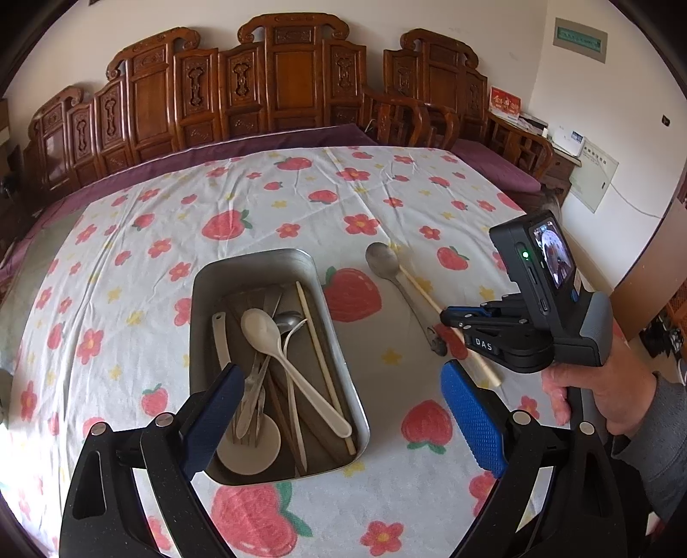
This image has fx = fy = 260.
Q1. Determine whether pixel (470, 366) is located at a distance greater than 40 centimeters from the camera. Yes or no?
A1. No.

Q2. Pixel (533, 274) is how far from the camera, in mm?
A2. About 139 millimeters from the camera.

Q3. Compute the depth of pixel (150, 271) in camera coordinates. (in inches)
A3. I'd estimate 12.0 inches.

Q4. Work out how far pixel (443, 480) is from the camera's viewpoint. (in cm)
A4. I'd estimate 17.5 centimeters.

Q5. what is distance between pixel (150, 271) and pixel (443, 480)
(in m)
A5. 0.433 meters or so.

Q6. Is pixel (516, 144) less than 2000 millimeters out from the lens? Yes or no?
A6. Yes.

